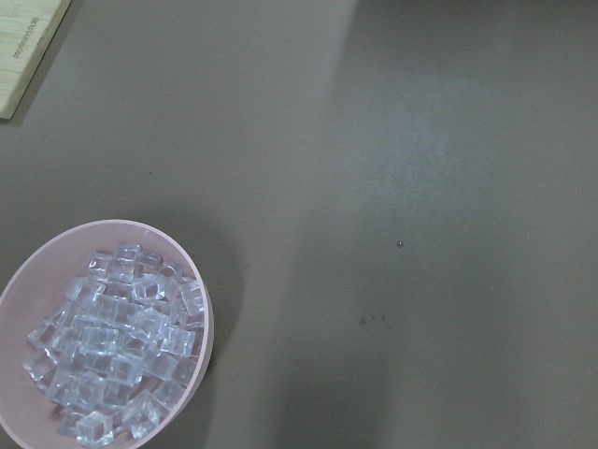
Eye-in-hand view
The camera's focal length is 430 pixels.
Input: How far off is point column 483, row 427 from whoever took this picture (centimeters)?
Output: Point column 483, row 427 sits 38.3 cm from the camera.
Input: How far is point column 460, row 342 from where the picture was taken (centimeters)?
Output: The z-distance from the camera to point column 460, row 342 is 40.9 cm.
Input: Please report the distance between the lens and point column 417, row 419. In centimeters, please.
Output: In camera coordinates, point column 417, row 419 has a depth of 39.3 cm.
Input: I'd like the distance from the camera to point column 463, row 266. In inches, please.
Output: Point column 463, row 266 sits 17.0 in from the camera.
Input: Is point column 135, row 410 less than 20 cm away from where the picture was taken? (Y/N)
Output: N.
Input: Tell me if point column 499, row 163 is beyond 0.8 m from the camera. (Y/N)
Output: N.
